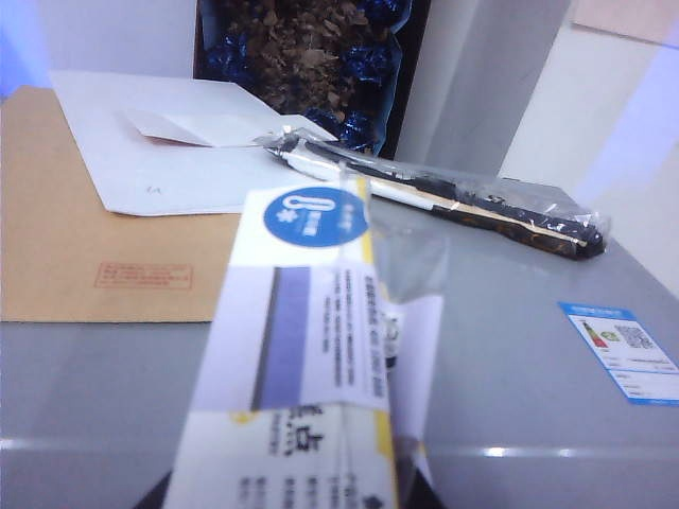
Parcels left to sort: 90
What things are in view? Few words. Printed package, brown envelope, white paper, plastic-wrapped item, energy label
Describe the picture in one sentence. A white printed package is held above a grey surface with a brown envelope, white paper and a long plastic-wrapped item on it.
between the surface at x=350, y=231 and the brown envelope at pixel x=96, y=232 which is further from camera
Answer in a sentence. The brown envelope at pixel x=96, y=232 is the farther one.
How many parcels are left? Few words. 90 parcels
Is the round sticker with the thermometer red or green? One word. Blue
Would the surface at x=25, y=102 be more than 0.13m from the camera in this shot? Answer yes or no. Yes
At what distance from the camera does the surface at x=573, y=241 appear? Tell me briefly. 0.295m from the camera.
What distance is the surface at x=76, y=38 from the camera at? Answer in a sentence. The surface at x=76, y=38 sits about 0.540m away.
